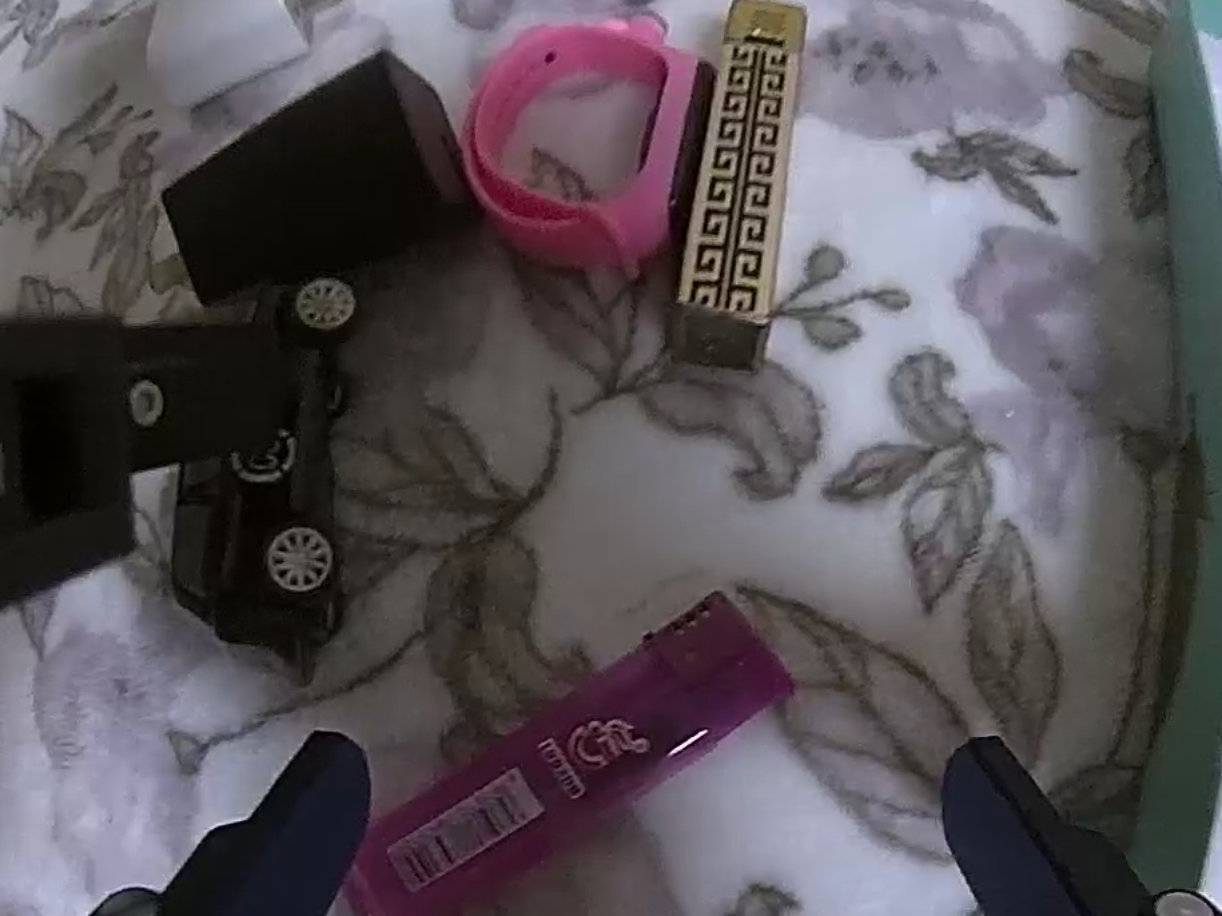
If the camera wanted to lean toward the teal-rimmed white tray at (1189, 269), which way would it lean, right or left?
Right

Which thirds line would the teal-rimmed white tray at (1189, 269) have to cross the centre of the frame to reach: left or right?
Left

